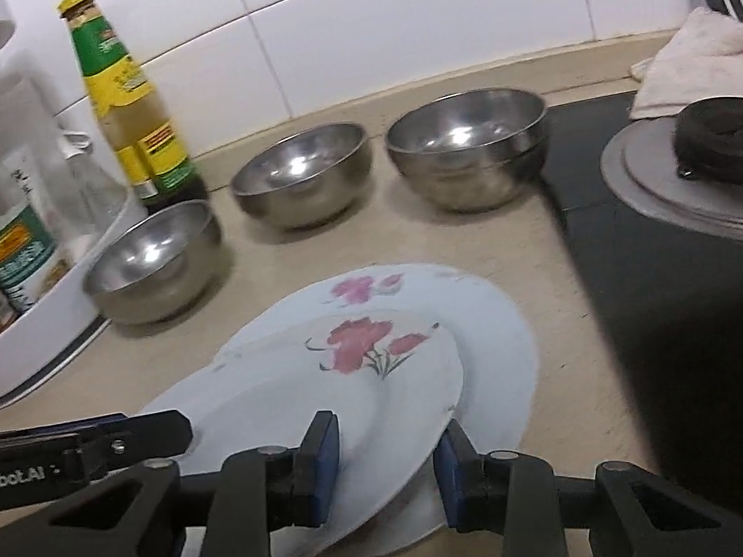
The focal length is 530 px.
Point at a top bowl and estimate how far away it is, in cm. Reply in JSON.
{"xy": [327, 181], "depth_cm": 33.2}
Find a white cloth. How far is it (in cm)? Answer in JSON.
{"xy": [718, 57], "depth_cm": 34.1}
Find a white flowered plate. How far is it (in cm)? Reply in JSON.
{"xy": [229, 406], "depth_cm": 18.2}
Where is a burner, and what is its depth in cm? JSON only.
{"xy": [729, 140], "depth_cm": 24.0}
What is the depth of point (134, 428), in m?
0.169
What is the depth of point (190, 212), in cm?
36.0
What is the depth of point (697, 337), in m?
0.182
